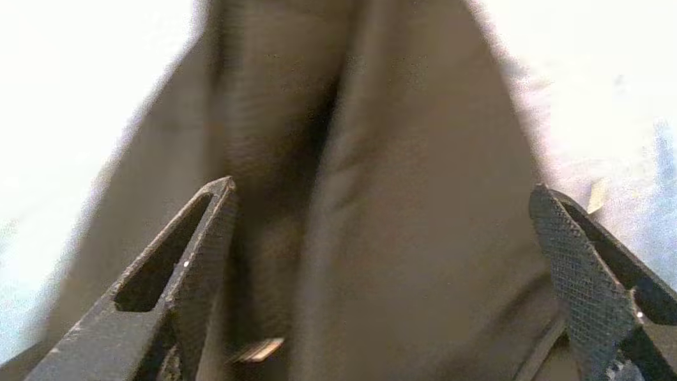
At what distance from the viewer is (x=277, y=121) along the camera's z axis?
0.19m

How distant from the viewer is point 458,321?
0.543 ft

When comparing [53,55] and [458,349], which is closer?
[458,349]

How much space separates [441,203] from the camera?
0.18m

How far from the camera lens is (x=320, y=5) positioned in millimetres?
190

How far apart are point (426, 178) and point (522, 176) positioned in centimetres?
4.4

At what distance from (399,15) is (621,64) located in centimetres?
11.5

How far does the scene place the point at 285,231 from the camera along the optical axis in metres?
0.19

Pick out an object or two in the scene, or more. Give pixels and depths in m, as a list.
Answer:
- hood fabric (410,280): 0.174 m

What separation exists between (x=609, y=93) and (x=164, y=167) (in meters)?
0.22

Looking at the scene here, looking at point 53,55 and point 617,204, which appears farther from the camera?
point 53,55

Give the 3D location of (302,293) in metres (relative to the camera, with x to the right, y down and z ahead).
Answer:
(-0.015, 0.044, 0.174)

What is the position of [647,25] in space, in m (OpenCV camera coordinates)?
(0.161, -0.086, 0.211)

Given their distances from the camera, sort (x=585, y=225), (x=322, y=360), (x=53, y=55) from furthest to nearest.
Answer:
(x=53, y=55) → (x=322, y=360) → (x=585, y=225)

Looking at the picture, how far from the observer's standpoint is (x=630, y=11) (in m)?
0.21

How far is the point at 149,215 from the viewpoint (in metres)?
0.20

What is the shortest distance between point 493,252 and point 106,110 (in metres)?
0.23

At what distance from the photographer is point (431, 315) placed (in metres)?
0.17
